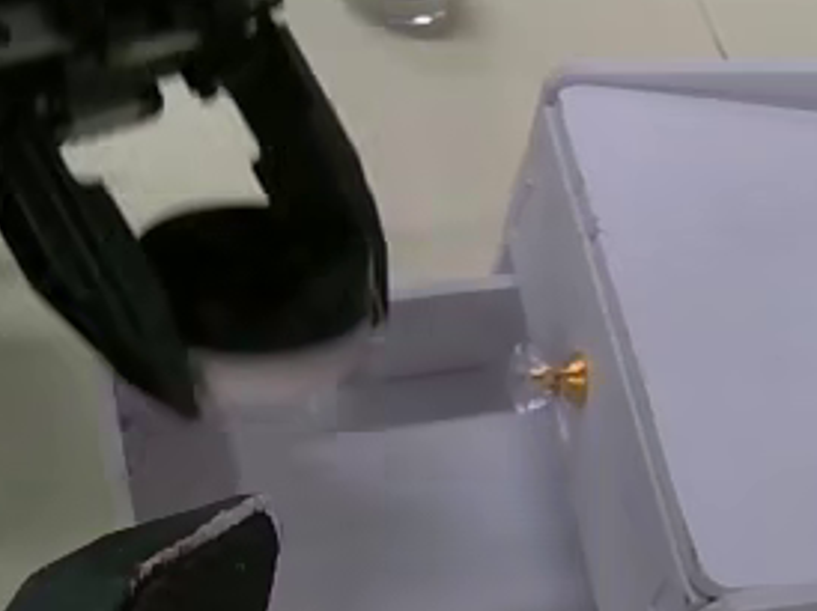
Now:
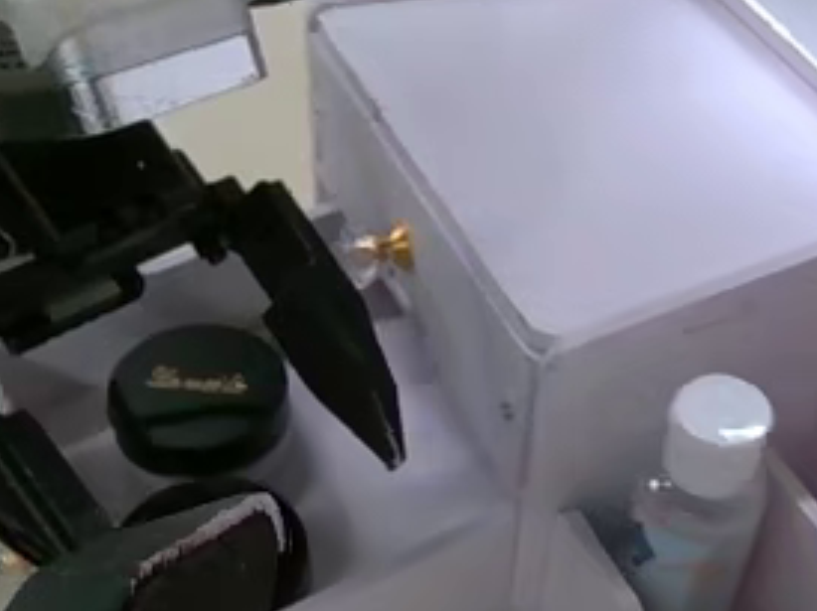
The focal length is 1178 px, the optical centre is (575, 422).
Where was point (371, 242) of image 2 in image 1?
[546, 370]
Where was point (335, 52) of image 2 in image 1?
[565, 136]
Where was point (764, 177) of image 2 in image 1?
out of view
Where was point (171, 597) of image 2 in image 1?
on the gripper
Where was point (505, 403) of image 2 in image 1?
out of view
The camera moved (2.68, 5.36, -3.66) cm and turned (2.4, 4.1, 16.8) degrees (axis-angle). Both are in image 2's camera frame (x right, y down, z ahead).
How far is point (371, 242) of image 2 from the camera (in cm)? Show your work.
Match in image 1: (546, 370)
Lens distortion: small
Corrected for the turn = (546, 370) rotated by (-2.4, -4.1, -16.8) degrees = (456, 442)
Parallax in y = 442 − 242 = 200 px
Pixels from centre = 442 − 422 = 20 px
Depth = (focal length × move down − pixels from centre × move ahead) / parallax = (1178 × 5.36 − 20 × (-3.66)) / 200 = (6314.08 − (-73.2)) / 200 = 6387.28 / 200 = 31.9 cm
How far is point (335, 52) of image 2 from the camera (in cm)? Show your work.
Match in image 1: (565, 136)
Lens distortion: small
Corrected for the turn = (565, 136) rotated by (-2.4, -4.1, -16.8) degrees = (407, 213)
Parallax in y = 213 − 52 = 161 px
Pixels from centre = 213 − 422 = -209 px
Depth = (focal length × move down − pixels from centre × move ahead) / parallax = (1178 × 5.36 − (-209) × (-3.66)) / 161 = (6314.08 − 764.94) / 161 = 5549.14 / 161 = 34.5 cm
